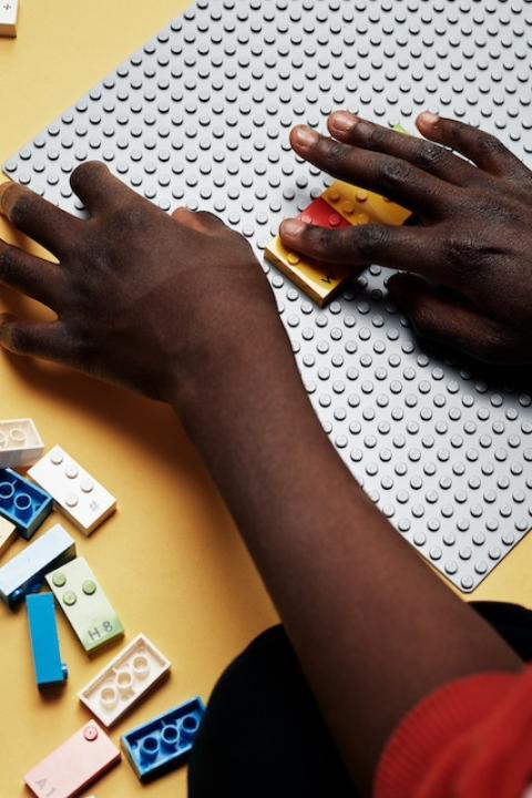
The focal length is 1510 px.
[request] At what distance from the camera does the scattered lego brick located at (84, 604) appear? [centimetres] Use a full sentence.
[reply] The camera is separated from the scattered lego brick located at (84, 604) by 51.6cm.
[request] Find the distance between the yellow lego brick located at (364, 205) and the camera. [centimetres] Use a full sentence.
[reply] Measured from the camera, the yellow lego brick located at (364, 205) is 56.2cm away.
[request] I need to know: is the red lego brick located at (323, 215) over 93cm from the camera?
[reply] No
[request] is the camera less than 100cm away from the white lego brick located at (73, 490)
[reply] Yes
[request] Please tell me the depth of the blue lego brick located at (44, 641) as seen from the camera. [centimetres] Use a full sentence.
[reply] The picture puts the blue lego brick located at (44, 641) at a depth of 50.8cm.
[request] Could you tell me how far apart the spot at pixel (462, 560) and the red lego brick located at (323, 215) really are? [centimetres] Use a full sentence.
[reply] The real-world distance between the spot at pixel (462, 560) and the red lego brick located at (323, 215) is approximately 13.6cm.
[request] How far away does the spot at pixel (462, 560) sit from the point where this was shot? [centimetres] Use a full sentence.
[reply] Along the camera's viewing axis, the spot at pixel (462, 560) is 53.3cm out.
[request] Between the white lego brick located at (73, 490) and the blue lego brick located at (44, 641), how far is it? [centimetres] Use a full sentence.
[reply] Going straight from the blue lego brick located at (44, 641) to the white lego brick located at (73, 490) covers 5.3cm.
